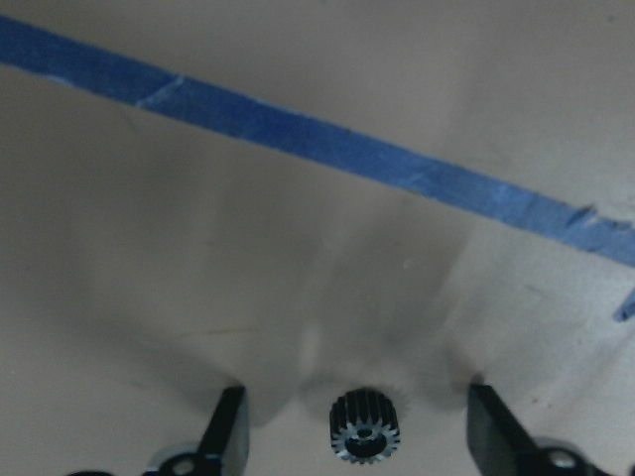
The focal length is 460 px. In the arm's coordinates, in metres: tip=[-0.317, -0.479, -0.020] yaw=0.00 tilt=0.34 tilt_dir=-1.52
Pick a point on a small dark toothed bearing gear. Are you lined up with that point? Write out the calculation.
Small dark toothed bearing gear: at (364, 428)
Where the gripper would land: (355, 404)
Gap right in the image: about 0.001 m
Gap up in the image: about 0.006 m (measured parallel to the ground, though from here the point appears below the landing spot)
Image right, in the arm's axes = (cos(yaw), sin(yaw)) = (cos(0.00), sin(0.00)) = (1.000, 0.000)
Image up, in the arm's axes = (-sin(yaw), cos(yaw)) = (0.000, 1.000)
Move = gap right * image right + gap up * image up = 0.001 * (1.000, 0.000) + 0.006 * (0.000, 1.000) = (0.001, 0.006) m
Target = tip + move = (-0.317, -0.479) + (0.001, 0.006) = (-0.316, -0.473) m
Distance to move = sqrt(0.001^2 + 0.006^2) = 0.006 m
Lined up (within 0.02 m)? 0.006 < 0.02, so yes
